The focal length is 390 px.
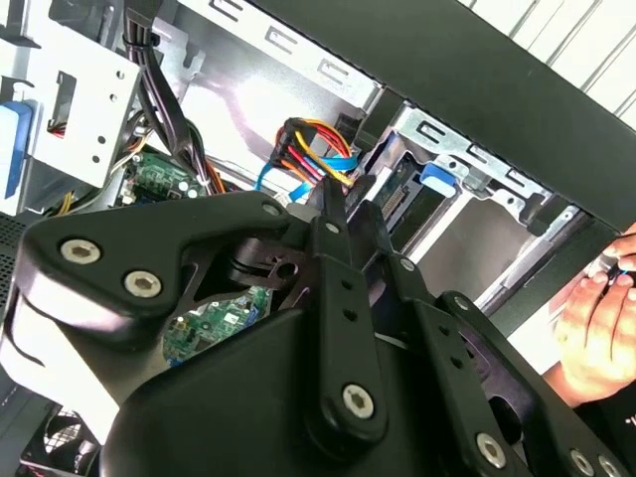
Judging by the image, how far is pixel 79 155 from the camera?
6.81 inches

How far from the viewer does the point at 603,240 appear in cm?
18.0

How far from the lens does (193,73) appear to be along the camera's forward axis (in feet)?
0.83

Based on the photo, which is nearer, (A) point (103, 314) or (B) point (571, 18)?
(A) point (103, 314)

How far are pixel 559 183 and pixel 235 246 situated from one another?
0.14 m

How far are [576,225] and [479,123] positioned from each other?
7.4 centimetres

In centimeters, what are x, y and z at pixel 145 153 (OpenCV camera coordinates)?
(-14.2, -6.9, 32.6)

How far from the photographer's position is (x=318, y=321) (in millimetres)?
80

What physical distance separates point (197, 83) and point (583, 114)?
0.877 ft

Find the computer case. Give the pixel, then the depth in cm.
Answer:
(478, 60), 14.4 cm

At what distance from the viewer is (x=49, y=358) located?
7.1 centimetres

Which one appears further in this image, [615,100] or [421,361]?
[615,100]

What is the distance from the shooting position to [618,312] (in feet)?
1.20

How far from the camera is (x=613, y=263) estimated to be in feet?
1.26

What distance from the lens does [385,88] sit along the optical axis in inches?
6.01

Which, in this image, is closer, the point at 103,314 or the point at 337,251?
the point at 103,314

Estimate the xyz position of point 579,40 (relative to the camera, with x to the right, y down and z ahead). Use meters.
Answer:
(0.199, -0.148, 0.294)

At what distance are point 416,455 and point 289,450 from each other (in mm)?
25
